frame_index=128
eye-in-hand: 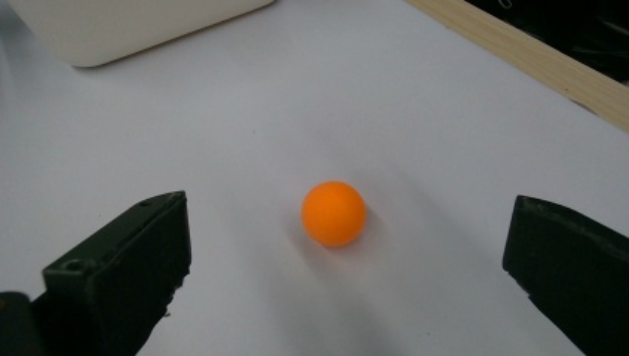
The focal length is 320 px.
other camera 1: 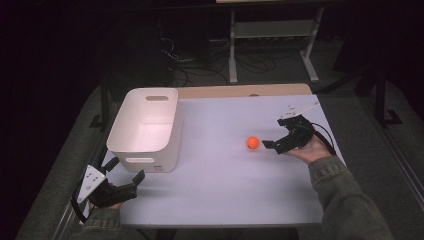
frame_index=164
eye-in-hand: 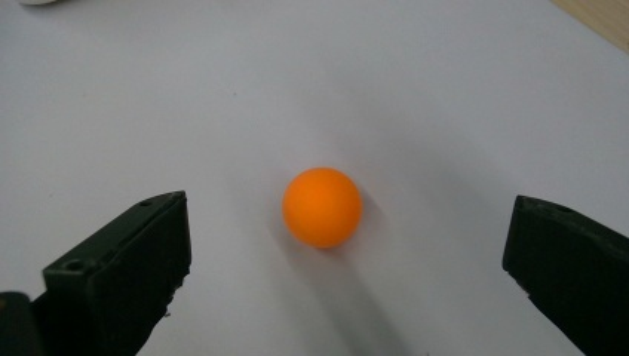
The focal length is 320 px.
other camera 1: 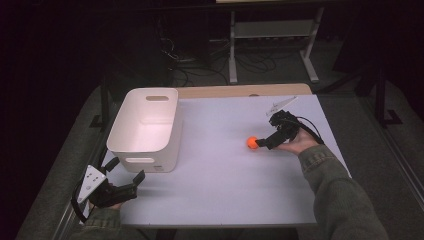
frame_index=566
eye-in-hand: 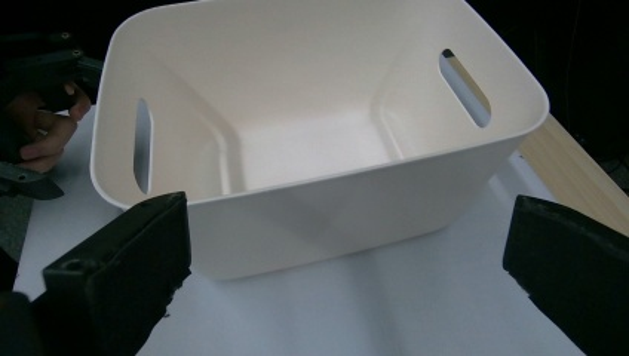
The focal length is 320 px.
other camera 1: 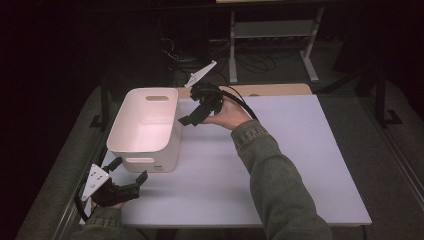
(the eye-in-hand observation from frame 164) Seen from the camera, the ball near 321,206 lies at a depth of 6 inches.
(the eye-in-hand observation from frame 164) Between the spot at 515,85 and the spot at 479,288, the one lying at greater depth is the spot at 515,85.
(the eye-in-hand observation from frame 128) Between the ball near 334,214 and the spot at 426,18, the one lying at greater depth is the spot at 426,18.
